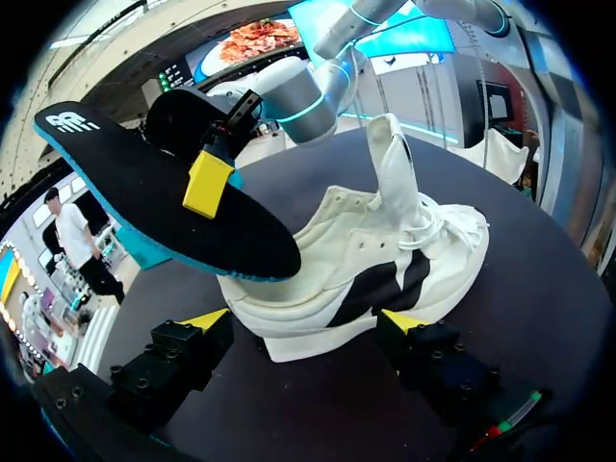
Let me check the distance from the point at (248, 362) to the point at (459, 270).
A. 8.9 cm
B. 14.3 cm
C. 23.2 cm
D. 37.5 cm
C. 23.2 cm
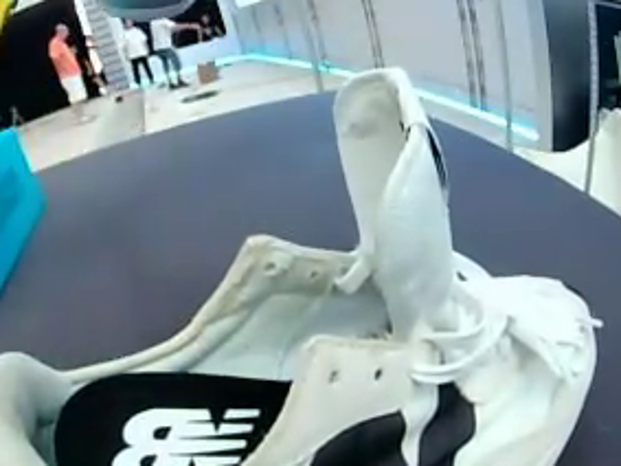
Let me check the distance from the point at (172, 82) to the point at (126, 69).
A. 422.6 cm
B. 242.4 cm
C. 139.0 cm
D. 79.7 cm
D. 79.7 cm
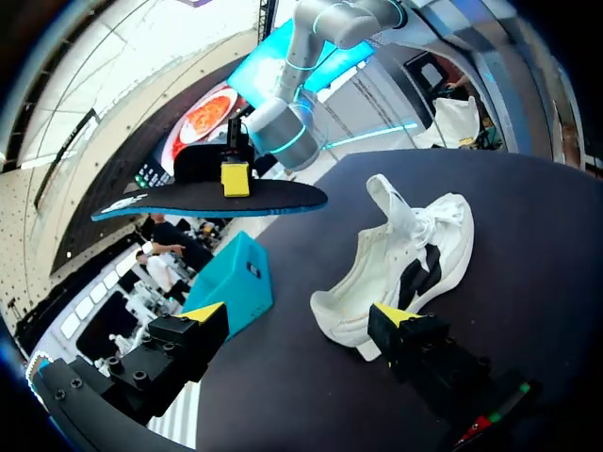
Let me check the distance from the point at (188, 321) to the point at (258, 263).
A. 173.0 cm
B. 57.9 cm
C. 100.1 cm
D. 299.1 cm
B. 57.9 cm
